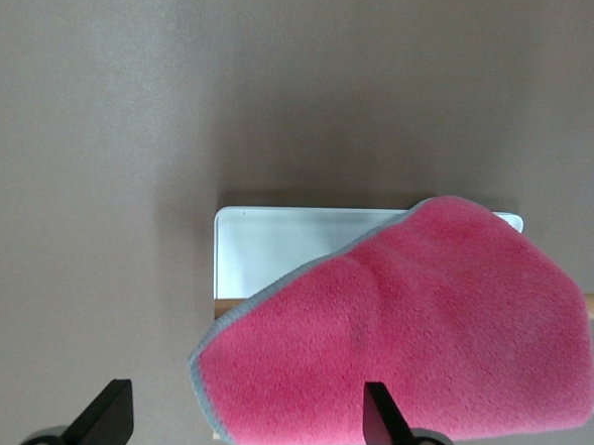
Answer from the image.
Reaching the magenta-red cloth at pixel (445, 308) means the fingers travel 3.7 inches to the right, 1.0 inches up and 1.2 inches forward.
The approach-axis offset between the TCP and the small white tray at pixel (263, 242) is 4.7 inches.
The lateral shift required before the jaws line up with the small white tray at pixel (263, 242) is 0.1 inches to the right.
According to the wrist camera, the small white tray at pixel (263, 242) sits relative to the claw's center line at 2.0 inches up.
